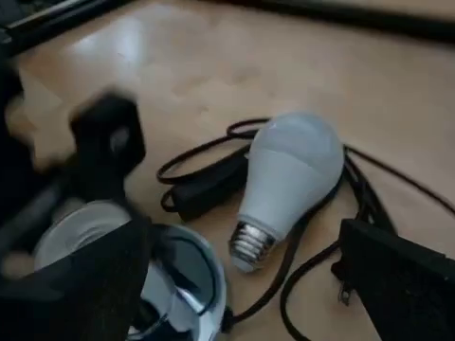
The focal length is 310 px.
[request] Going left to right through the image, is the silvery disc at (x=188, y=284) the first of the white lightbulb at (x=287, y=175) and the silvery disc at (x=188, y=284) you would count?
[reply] yes
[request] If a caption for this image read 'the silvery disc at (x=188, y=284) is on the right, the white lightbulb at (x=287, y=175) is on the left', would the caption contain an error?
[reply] yes
